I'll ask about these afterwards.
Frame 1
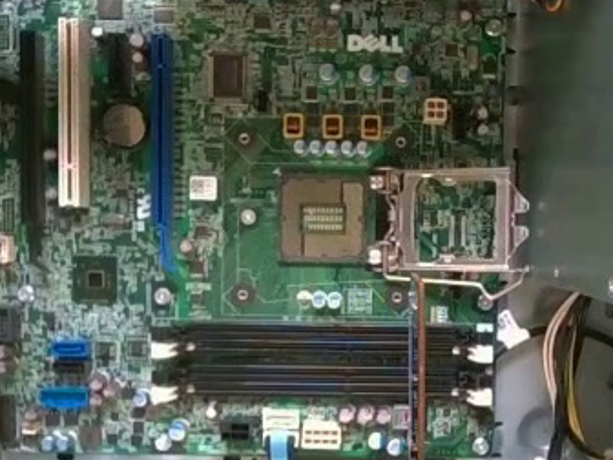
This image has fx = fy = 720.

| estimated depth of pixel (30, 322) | 36.2 centimetres. |
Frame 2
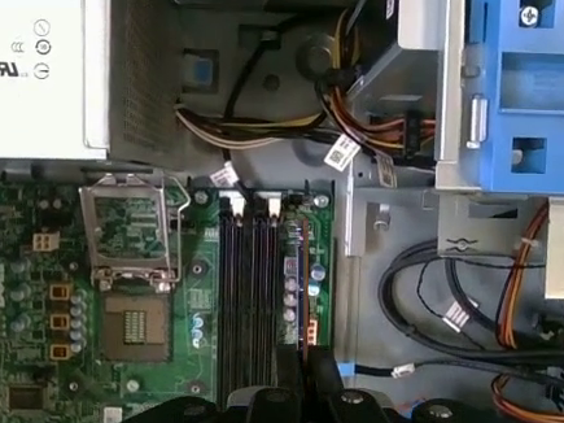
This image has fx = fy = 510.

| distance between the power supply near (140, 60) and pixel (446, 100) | 12.0 centimetres. |
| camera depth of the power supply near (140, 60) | 20.6 centimetres. |
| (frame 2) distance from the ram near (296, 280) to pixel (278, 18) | 15.9 centimetres. |
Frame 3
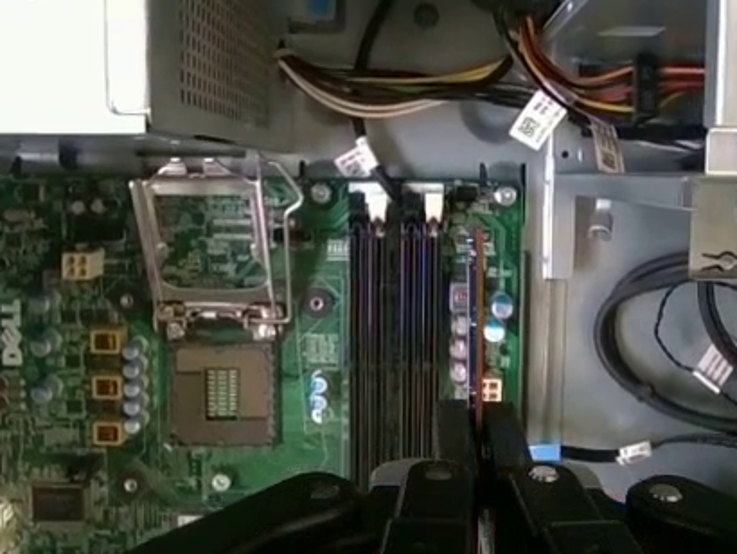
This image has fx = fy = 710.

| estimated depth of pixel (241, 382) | 29.0 centimetres. |
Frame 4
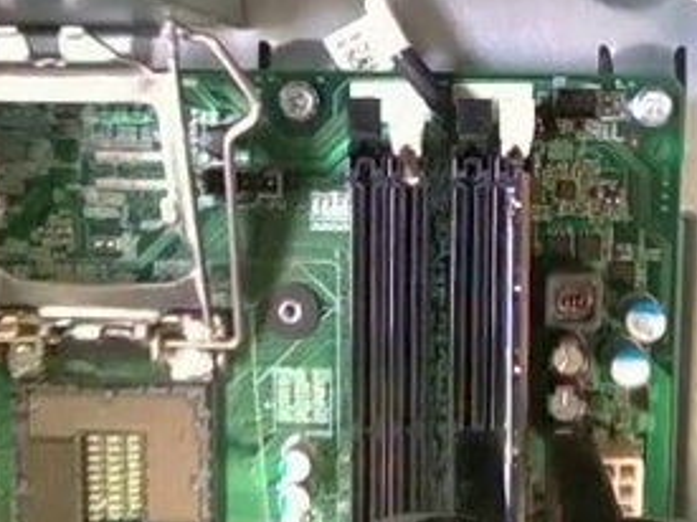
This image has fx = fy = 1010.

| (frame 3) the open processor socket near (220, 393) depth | 29.2 centimetres. |
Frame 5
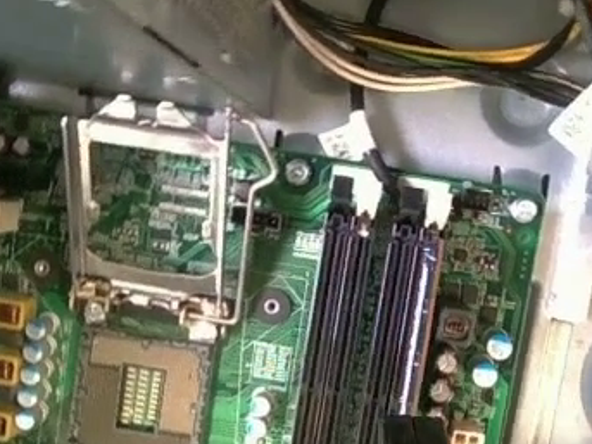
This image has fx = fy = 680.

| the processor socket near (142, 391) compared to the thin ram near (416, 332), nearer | The thin ram. |
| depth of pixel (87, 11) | 9.3 centimetres. |
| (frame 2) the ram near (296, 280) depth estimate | 30.4 centimetres. |
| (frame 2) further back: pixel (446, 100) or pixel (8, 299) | Pixel (8, 299). |
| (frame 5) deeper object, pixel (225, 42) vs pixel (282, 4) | Pixel (282, 4). |
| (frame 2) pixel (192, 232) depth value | 30.8 centimetres. |
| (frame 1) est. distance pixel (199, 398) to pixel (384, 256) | 11.5 centimetres. |
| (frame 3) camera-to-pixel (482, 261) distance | 27.7 centimetres. |
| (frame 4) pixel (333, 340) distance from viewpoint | 21.3 centimetres. |
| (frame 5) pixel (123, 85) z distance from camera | 18.1 centimetres. |
